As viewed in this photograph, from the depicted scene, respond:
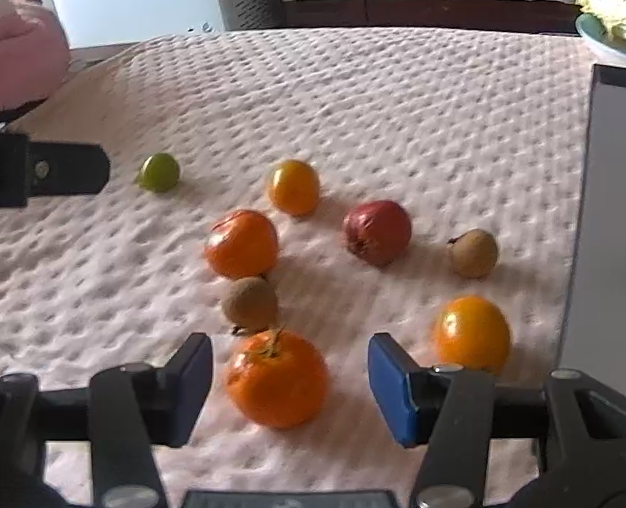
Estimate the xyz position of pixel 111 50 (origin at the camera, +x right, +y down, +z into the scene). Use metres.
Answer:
(-0.298, -0.299, 0.716)

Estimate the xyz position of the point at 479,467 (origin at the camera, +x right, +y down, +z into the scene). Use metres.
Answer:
(0.022, 0.029, 0.066)

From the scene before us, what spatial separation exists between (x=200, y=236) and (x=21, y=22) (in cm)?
38.1

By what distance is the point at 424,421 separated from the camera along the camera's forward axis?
95 millimetres

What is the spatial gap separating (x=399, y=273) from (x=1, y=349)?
0.719 feet

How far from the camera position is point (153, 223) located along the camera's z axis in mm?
338

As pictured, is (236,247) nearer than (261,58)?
Yes

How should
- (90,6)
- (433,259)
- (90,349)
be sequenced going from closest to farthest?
(90,349)
(433,259)
(90,6)

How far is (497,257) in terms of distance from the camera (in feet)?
0.834

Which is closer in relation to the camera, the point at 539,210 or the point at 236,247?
the point at 236,247

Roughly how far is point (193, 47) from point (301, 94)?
24.5 centimetres

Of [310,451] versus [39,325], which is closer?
[310,451]

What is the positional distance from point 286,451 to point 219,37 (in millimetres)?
581

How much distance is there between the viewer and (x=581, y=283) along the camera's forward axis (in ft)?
0.799

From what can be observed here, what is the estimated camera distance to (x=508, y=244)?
0.279 metres

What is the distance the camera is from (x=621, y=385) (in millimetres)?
195

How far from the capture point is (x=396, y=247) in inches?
10.56

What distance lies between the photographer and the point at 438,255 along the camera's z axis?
0.923ft

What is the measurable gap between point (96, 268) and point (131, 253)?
2.3 centimetres

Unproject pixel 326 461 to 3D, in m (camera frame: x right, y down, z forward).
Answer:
(0.006, 0.080, 0.197)

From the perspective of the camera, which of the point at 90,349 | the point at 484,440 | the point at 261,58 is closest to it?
the point at 484,440

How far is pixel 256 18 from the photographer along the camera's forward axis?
6.512 feet

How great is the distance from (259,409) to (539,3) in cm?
179.2
